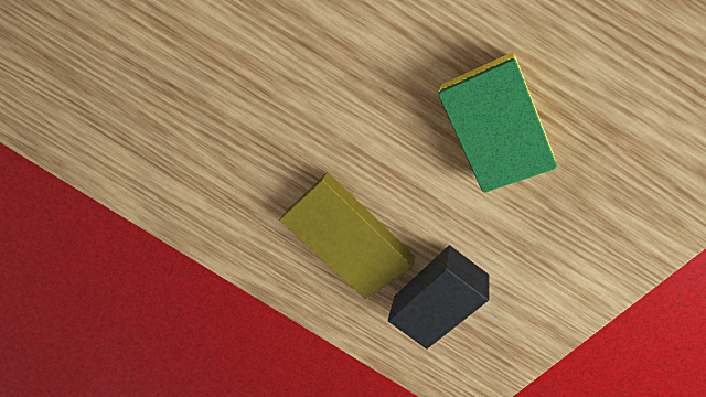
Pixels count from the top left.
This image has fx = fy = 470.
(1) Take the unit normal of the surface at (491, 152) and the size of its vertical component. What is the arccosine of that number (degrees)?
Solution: 0
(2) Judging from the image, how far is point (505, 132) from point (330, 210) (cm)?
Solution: 18.1
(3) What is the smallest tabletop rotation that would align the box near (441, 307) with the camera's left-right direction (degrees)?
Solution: 55
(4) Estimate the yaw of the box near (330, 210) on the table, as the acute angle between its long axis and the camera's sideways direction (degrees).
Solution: 43
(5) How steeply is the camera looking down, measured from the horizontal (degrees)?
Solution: 59
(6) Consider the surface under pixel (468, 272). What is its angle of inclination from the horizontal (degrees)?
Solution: 90
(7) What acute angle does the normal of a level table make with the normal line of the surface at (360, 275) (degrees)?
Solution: 0
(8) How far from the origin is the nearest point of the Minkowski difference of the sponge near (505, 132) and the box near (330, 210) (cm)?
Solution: 10.8
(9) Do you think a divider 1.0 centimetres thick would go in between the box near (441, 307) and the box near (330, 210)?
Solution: yes
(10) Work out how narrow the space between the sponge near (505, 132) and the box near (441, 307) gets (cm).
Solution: 7.9
